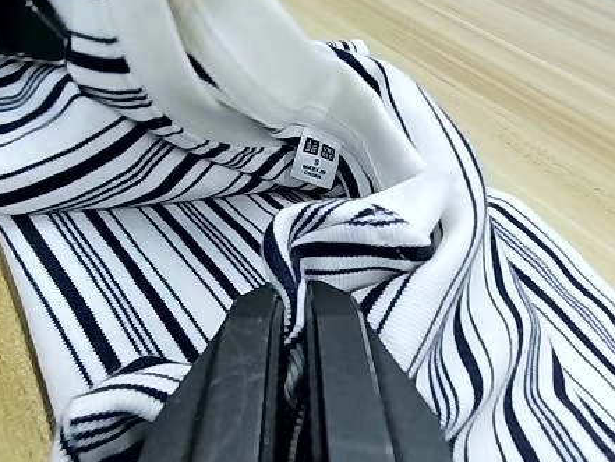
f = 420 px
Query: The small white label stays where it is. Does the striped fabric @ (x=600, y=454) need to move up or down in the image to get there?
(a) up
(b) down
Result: (a) up
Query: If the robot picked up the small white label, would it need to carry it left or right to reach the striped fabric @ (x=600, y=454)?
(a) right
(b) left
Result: (a) right
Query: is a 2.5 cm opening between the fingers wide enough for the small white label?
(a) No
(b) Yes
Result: (b) Yes
